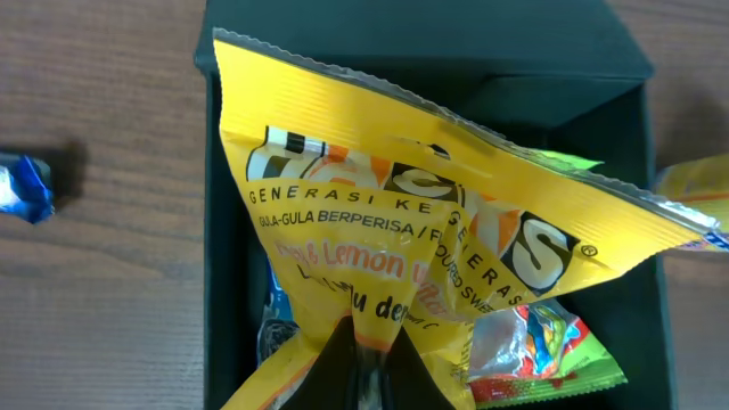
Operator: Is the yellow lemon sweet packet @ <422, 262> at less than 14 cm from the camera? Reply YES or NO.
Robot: YES
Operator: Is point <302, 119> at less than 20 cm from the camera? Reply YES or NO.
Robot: YES
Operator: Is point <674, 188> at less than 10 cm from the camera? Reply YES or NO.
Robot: NO
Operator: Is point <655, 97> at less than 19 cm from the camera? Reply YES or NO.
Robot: NO
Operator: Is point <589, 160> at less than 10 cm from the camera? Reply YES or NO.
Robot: NO
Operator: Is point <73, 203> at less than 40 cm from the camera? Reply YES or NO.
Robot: YES
